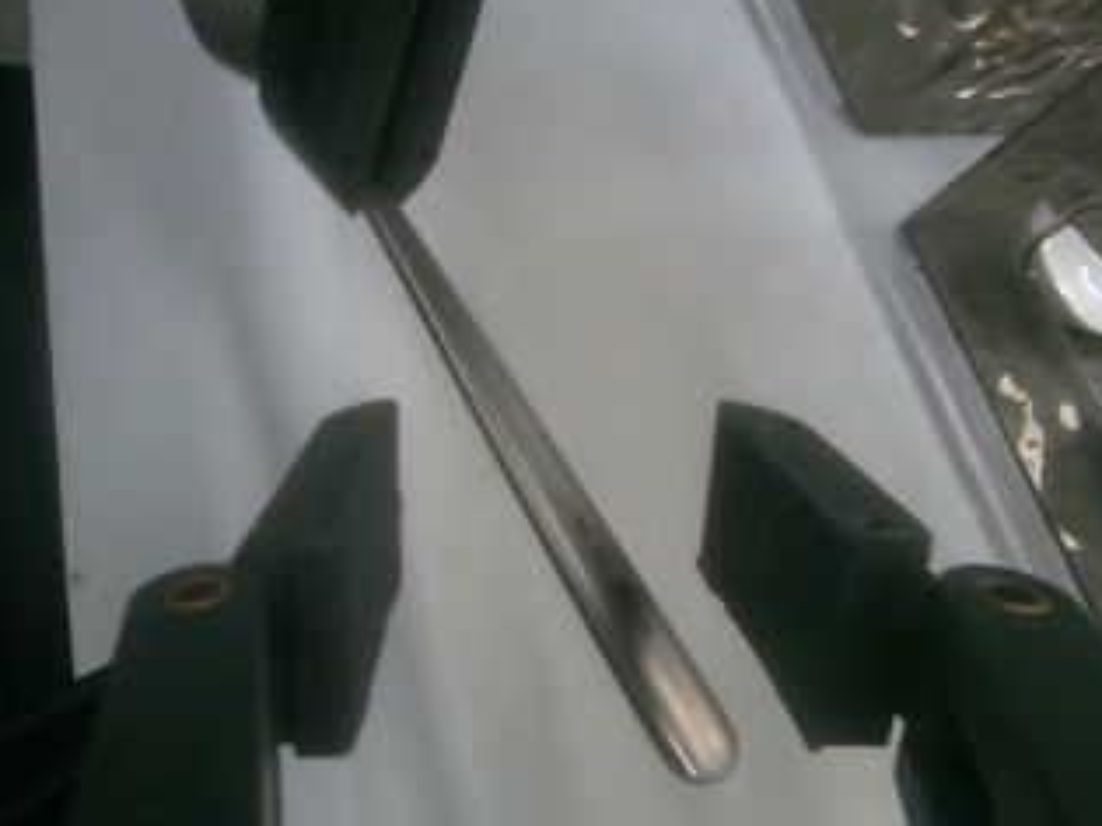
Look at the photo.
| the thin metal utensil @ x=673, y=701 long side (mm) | 102 |
